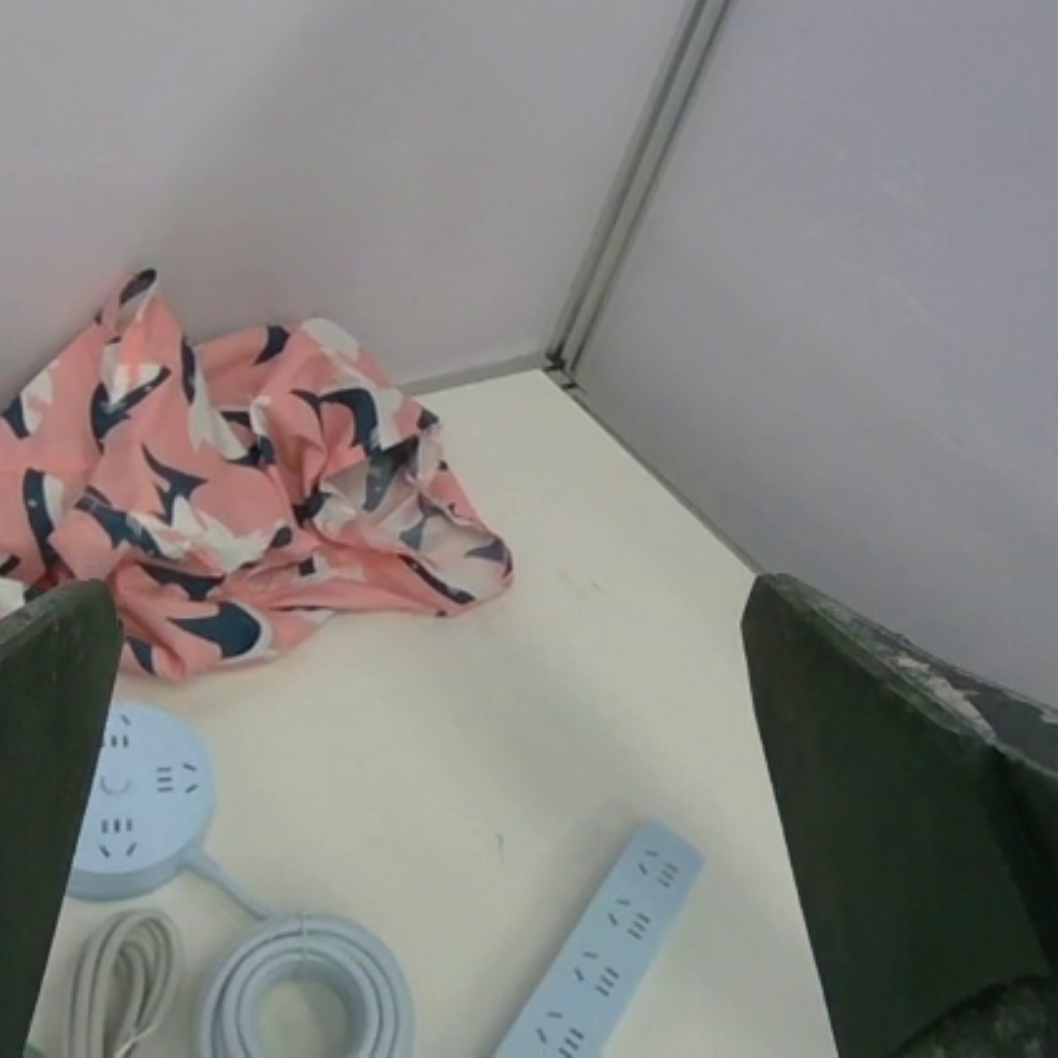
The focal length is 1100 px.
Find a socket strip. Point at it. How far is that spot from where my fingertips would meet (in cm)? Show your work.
Where the fingertips would meet: pixel (429, 593), depth ≈ 14.9 cm
Socket strip: pixel (587, 988), depth ≈ 58.1 cm
Forward = object depth - fingertip depth = 58.1 - 14.9 = 43.2 cm
Right of the fingertips ≈ 7.8 cm
Down from the fingertips ≈ 26.6 cm
Total distance = √(forward² + right² + down²) = √(43.2² + 7.8² + 26.6²) = 51.3 cm
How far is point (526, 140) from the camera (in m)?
0.918
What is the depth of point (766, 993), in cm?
63.6
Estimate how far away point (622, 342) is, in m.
1.095
